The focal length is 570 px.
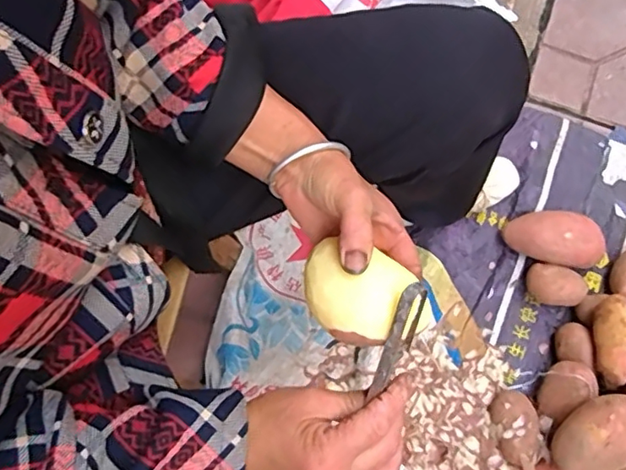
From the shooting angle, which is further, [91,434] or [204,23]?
[204,23]

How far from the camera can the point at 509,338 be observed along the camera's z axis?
807 mm

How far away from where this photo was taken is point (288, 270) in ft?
2.726

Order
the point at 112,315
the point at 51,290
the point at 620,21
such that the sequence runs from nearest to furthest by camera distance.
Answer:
1. the point at 51,290
2. the point at 112,315
3. the point at 620,21

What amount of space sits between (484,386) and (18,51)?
72.0 cm

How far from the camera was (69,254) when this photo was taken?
10.79 inches

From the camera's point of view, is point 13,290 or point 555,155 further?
point 555,155

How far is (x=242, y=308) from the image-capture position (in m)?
0.751

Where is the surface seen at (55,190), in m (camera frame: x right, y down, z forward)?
(-0.119, -0.020, 0.269)

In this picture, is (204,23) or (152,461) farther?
(204,23)

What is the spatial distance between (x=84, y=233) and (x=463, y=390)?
63.0 centimetres

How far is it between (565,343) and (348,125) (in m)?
0.518

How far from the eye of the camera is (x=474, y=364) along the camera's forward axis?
0.794 metres

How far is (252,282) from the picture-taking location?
0.787 meters

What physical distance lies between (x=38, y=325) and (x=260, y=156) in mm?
199

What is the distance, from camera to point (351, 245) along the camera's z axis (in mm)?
380

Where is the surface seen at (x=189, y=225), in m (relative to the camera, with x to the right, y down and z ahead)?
(-0.109, -0.008, 0.508)

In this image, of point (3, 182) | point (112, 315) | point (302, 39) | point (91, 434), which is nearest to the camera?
point (3, 182)

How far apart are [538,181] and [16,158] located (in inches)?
30.22

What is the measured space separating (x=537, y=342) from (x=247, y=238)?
447 mm

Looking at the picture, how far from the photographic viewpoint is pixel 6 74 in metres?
0.221

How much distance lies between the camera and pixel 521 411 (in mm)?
736

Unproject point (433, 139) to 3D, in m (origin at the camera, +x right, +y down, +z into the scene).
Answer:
(0.094, -0.074, 0.439)
